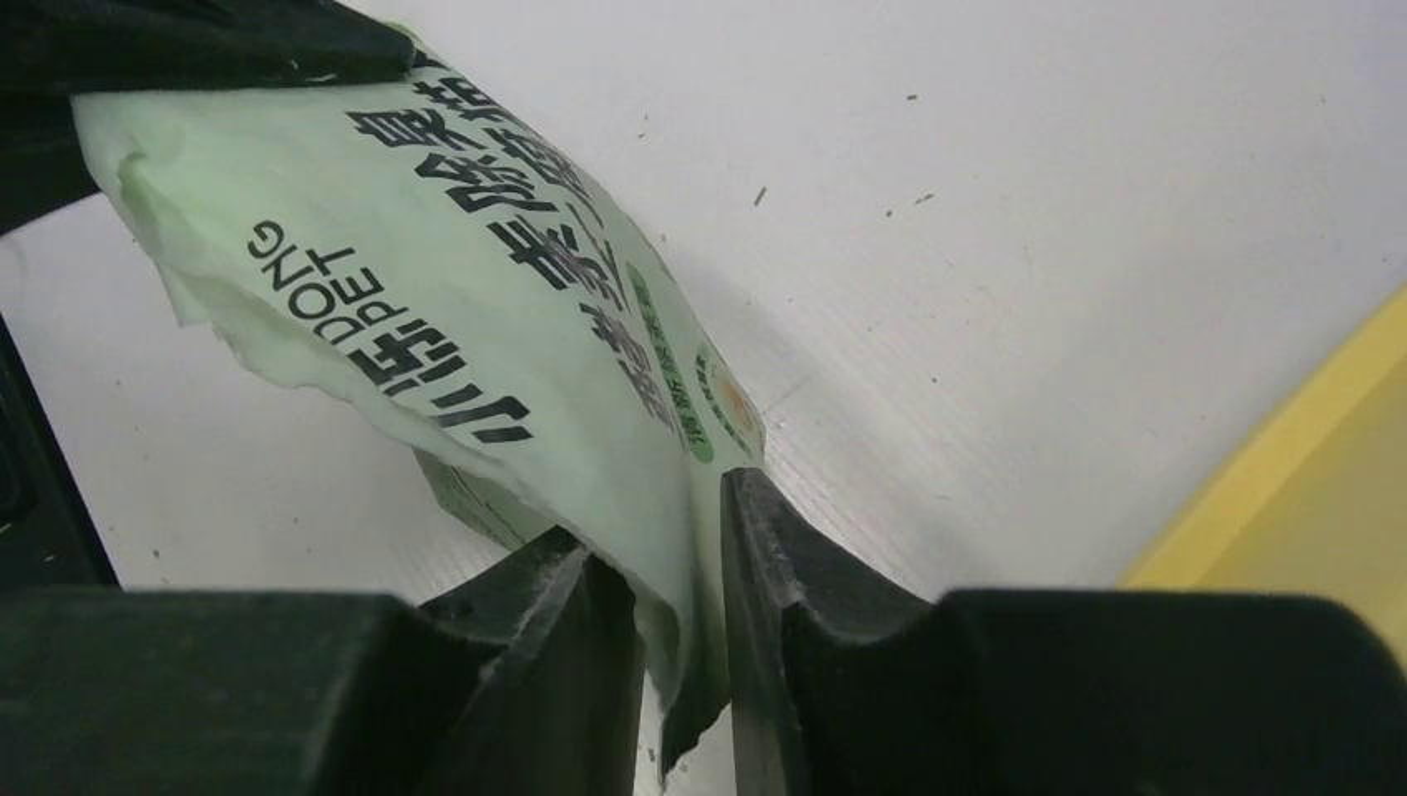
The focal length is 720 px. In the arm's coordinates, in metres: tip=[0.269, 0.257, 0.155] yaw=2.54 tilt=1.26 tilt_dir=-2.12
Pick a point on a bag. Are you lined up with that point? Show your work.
Bag: pixel (417, 272)
Spot straight below the gripper: (686, 482)
Gap right in the picture ≈ -0.038 m
Gap up in the picture ≈ 0.024 m
Picture right, in the arm's axes = (cos(yaw), sin(yaw)) = (cos(2.54), sin(2.54)) = (-0.824, 0.566)
Picture up, in the arm's axes = (-sin(yaw), cos(yaw)) = (-0.566, -0.824)
Move = gap right × picture right + gap up × picture up = -0.038 × (-0.824, 0.566) + 0.024 × (-0.566, -0.824) = (0.018, -0.041) m
New position = tip + move = (0.269, 0.257) + (0.018, -0.041) = (0.287, 0.216) m
Distance to move = √(0.018² + (-0.041)²) = 0.045 m
Lined up (within 0.02 m)? 0.045 ≥ 0.02, so no
